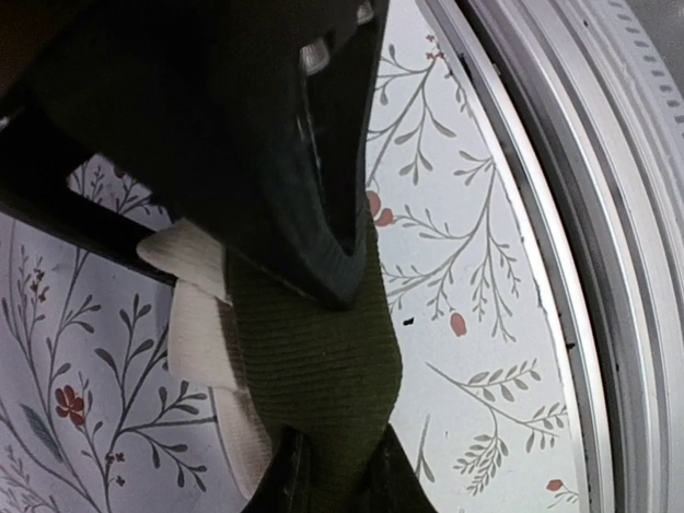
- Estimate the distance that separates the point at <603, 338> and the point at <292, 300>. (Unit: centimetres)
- Around 15.7 centimeters.
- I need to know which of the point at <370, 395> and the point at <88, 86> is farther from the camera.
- The point at <370, 395>.
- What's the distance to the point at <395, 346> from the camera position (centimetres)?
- Around 8.9 centimeters.
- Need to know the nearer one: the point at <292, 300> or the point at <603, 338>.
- The point at <292, 300>.
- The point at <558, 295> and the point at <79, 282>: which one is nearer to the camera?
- The point at <79, 282>.
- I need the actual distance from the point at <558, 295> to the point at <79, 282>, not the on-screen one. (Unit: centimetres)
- Around 20.2 centimeters.
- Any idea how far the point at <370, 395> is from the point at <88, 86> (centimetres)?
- Around 7.9 centimeters.
